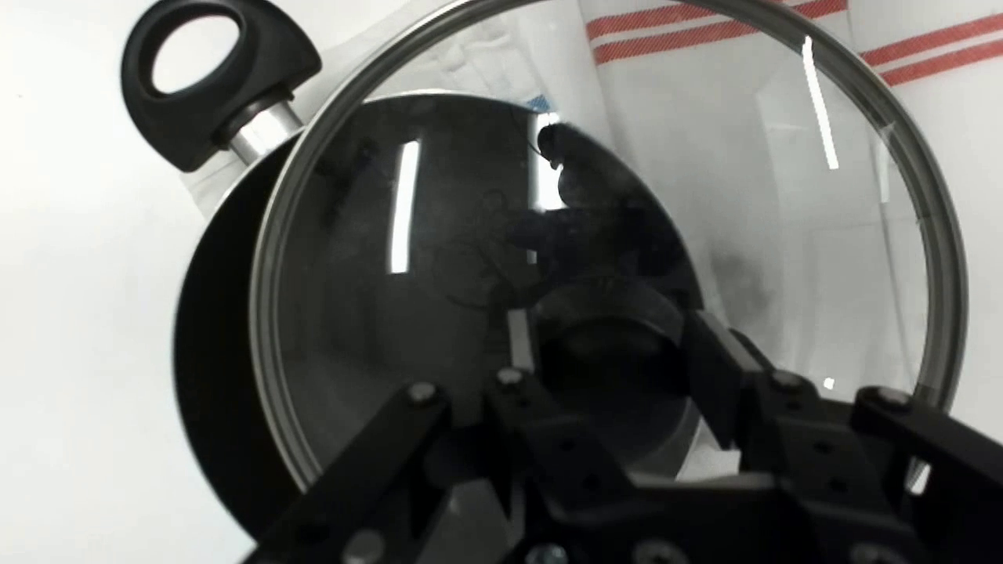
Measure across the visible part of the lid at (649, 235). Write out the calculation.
True size: about 24.1 cm
Endpoints: (257, 246), (957, 227)
Size in the image = sqrt((957 - 257)^2 + (246 - 227)^2) = 700 px
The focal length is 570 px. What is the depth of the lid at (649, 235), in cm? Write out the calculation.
Distance from the camera = focal length * true size / size in the image = 570 * 24.1 / 700 = 19.6 cm
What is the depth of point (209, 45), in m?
0.34
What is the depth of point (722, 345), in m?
0.14
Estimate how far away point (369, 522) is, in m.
0.09
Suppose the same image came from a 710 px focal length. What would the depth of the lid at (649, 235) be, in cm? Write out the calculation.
Distance from the camera = focal length * true size / size in the image = 710 * 24.1 / 700 = 24.4 cm
